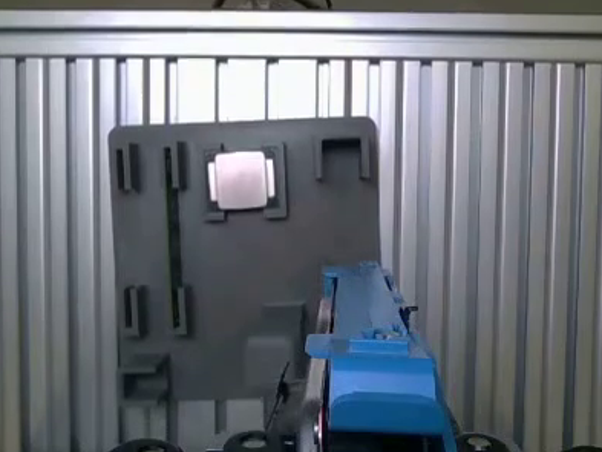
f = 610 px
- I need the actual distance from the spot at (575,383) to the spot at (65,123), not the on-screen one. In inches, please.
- 17.6 in
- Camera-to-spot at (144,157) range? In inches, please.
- 18.2 in
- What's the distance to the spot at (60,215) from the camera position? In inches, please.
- 18.7 in
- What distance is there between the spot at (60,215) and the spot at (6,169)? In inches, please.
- 2.2 in
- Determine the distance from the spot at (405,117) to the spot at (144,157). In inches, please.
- 7.9 in
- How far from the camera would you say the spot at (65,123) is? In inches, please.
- 18.6 in
